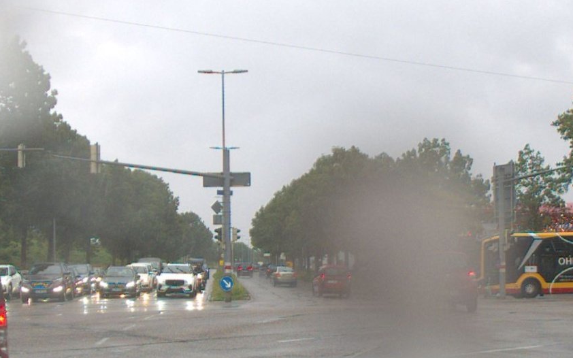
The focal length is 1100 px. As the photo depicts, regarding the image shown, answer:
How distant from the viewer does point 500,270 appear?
51.4 meters

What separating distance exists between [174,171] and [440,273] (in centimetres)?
2185

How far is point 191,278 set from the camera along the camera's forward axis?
2175 inches

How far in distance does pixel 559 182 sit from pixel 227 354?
2089 inches

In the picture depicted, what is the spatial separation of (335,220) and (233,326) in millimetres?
53430

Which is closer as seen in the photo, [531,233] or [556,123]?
[531,233]

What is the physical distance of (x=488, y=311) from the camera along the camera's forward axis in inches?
1045

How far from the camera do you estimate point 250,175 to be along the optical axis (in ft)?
159

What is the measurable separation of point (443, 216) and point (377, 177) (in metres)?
6.81

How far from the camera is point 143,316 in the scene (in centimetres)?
2397

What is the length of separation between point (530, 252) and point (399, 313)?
33116 mm

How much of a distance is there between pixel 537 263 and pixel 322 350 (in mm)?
41554

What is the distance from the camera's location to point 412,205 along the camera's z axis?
71.2 m

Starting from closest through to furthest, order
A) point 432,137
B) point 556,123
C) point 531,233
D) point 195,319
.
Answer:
point 195,319, point 531,233, point 556,123, point 432,137

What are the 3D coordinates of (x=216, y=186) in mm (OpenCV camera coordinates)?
(-3109, 296, 48390)

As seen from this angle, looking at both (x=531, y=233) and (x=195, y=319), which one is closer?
(x=195, y=319)

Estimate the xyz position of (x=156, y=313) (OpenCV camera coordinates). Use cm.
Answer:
(-305, 301, 2563)

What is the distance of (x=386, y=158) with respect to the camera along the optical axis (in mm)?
71838

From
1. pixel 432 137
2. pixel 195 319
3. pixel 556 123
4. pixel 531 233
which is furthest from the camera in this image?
pixel 432 137

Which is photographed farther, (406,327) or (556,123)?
(556,123)

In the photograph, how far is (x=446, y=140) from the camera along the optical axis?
7761 centimetres

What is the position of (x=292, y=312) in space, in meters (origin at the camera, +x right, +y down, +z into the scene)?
(0.14, 2.89, 24.79)

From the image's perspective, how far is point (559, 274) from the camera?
56355 mm
